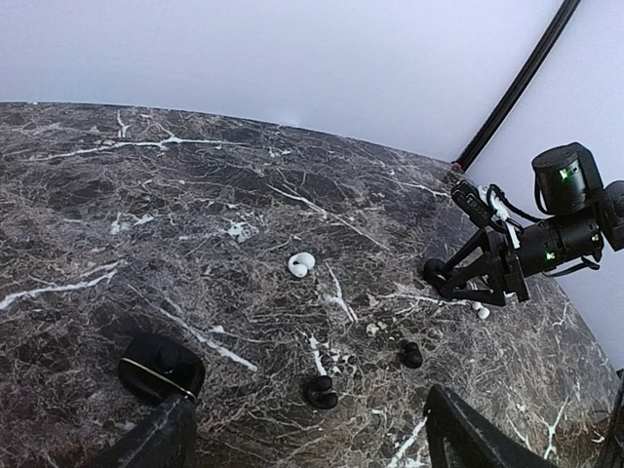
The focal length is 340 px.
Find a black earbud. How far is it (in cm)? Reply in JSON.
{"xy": [319, 395], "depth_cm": 22.6}
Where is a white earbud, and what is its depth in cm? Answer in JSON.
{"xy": [302, 262], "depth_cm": 31.5}
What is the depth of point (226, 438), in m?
0.183
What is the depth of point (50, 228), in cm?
22.7
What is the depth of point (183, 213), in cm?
30.7
